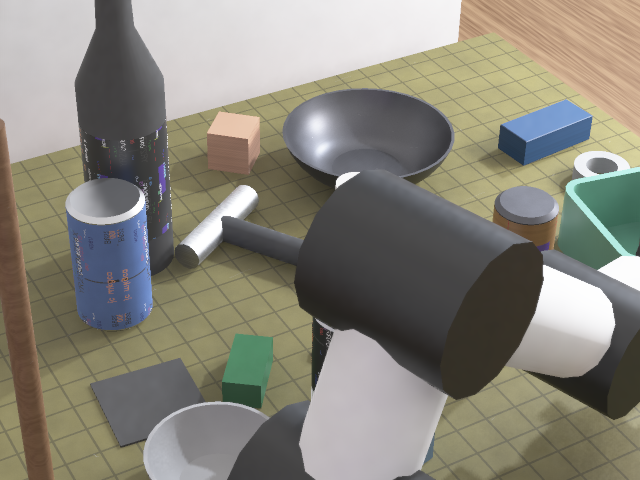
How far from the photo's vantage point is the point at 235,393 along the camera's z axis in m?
1.126

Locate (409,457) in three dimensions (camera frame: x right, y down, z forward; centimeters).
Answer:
(4.9, 11.9, 76.1)

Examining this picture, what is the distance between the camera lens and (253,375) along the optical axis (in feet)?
3.697

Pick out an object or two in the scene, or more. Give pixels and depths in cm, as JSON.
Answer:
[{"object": "can", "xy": [110, 253], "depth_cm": 115.1}]

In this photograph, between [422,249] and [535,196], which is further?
[535,196]

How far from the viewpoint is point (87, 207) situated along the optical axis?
1145 millimetres

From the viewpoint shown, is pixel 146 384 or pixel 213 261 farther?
pixel 213 261

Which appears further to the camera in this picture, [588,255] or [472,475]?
[588,255]

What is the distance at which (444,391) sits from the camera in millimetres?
723

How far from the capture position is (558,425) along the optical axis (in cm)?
112.2

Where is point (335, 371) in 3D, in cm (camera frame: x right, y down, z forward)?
(0.8, 7.2, 75.6)

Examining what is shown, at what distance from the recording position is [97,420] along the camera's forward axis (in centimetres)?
111.8

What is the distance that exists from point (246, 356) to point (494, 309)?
1.473 feet

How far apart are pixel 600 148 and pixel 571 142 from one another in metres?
0.032

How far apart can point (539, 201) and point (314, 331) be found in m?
0.228

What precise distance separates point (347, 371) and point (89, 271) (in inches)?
18.44

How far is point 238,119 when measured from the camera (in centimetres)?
140.9

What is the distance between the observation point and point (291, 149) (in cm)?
135.8
